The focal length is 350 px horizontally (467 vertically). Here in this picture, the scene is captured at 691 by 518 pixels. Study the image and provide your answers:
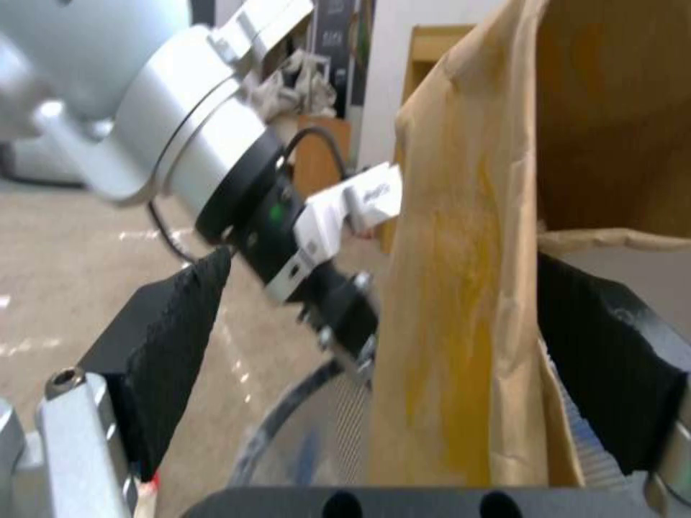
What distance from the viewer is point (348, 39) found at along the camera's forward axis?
2974mm

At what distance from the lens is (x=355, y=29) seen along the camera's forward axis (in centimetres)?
288.6

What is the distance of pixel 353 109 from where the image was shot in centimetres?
293.1

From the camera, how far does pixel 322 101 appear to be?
5.414 feet

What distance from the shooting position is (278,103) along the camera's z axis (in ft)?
4.967

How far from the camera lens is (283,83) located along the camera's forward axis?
154.8cm

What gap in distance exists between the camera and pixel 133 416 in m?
0.072

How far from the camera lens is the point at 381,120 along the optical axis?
2.355 metres

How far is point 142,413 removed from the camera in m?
0.073
